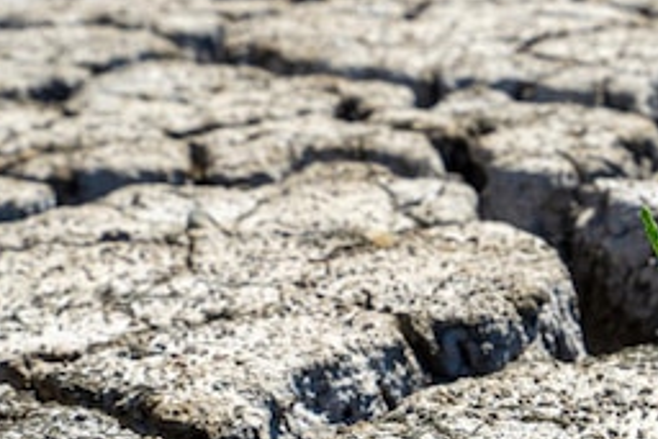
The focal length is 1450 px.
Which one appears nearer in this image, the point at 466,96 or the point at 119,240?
the point at 119,240

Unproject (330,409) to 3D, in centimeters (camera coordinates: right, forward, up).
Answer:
(0, 169, -22)

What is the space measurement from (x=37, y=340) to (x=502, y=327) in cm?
58

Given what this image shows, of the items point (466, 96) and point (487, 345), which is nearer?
point (487, 345)

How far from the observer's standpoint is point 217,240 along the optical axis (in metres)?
2.17

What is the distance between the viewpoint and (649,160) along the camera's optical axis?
99.7 inches

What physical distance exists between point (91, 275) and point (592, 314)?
72cm

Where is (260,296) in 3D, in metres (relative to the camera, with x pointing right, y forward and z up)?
(-0.09, 1.94, -0.10)

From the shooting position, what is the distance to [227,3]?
3.99 meters

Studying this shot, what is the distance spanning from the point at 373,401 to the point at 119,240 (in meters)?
0.63

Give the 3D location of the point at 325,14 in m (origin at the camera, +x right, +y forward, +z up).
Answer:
(-0.01, 3.77, 0.53)

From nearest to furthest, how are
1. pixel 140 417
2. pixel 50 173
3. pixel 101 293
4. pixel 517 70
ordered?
pixel 140 417 → pixel 101 293 → pixel 50 173 → pixel 517 70

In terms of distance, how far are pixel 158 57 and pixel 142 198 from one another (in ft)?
3.61

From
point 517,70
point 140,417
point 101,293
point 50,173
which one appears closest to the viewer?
point 140,417

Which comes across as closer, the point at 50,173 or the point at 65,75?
the point at 50,173

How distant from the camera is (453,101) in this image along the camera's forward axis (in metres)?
2.87

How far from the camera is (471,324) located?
5.98 feet

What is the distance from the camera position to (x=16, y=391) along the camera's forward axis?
68.3 inches

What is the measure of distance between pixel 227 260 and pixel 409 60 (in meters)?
1.25

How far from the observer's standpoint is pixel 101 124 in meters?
2.80

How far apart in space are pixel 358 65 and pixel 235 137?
24.0 inches

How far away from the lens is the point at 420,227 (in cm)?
219

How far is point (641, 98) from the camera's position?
9.32 feet
